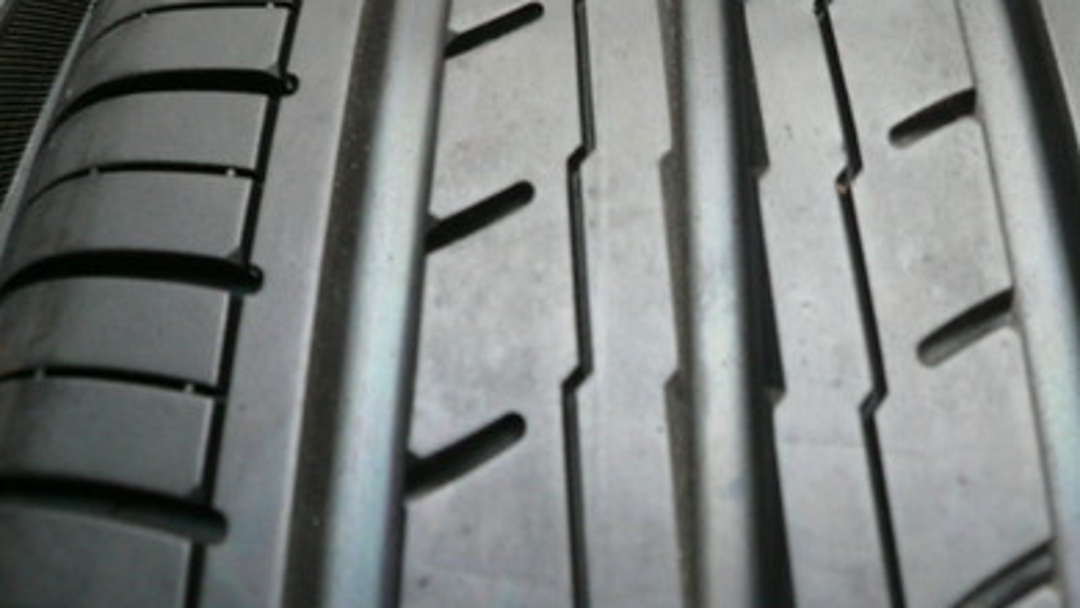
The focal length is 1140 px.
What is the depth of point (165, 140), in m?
0.135
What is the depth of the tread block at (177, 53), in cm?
14.6
